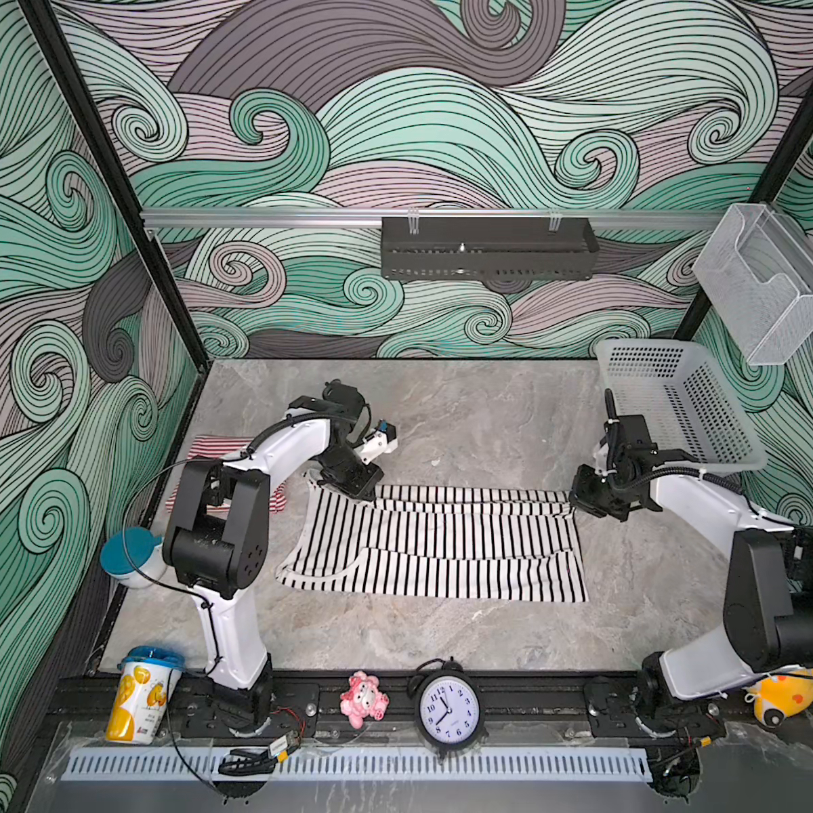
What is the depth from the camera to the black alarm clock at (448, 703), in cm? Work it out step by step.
True size ≈ 10.2 cm
Edges: (417, 718), (480, 688)
Size in pixels = sqrt((480 - 417)^2 + (718 - 688)^2) = 70 px
Focal length ≈ 490 px
Distance from the camera = focal length * true size / size in pixels = 490 * 10.2 / 70 = 71.4 cm
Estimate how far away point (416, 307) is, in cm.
115.3
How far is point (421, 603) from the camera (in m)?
0.858
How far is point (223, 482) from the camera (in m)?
0.546
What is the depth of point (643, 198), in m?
0.958
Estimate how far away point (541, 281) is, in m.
1.107
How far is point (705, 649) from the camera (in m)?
0.567
